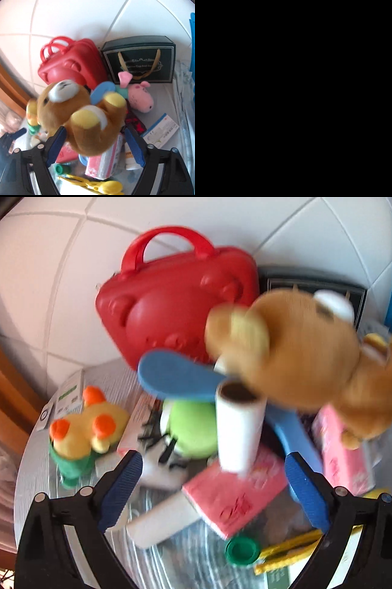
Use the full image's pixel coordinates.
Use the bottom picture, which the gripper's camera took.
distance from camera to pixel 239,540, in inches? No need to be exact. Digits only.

6

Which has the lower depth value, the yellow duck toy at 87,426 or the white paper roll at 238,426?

white paper roll

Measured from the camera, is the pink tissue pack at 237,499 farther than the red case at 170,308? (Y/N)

N

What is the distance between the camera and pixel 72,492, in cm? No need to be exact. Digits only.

27

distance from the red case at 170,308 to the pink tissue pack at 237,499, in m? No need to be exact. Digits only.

0.28

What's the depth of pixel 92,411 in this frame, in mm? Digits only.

284

